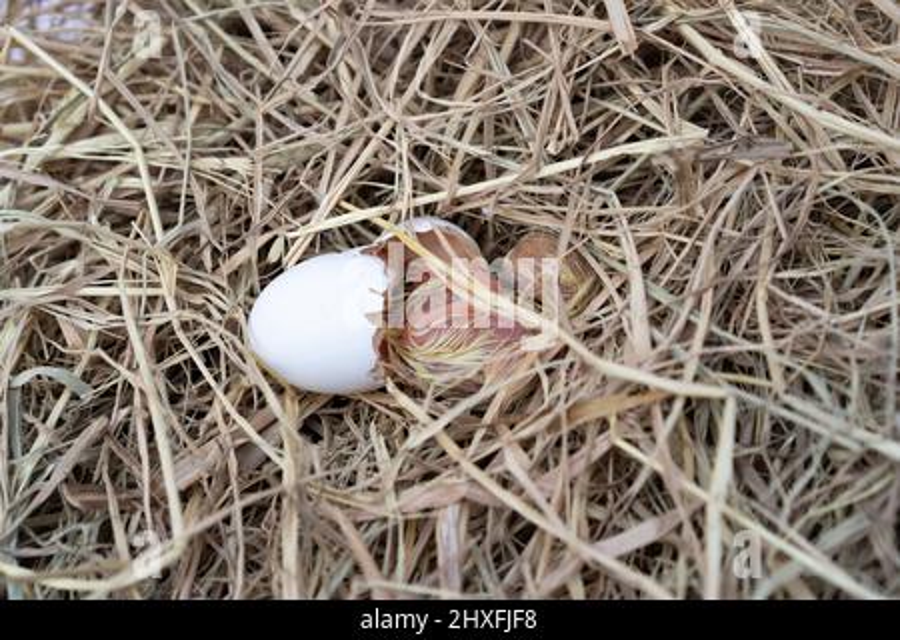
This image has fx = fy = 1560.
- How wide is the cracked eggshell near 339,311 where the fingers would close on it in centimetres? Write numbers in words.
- four centimetres
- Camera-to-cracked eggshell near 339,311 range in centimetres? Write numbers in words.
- forty-five centimetres
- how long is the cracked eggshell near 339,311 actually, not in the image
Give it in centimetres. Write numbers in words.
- seven centimetres
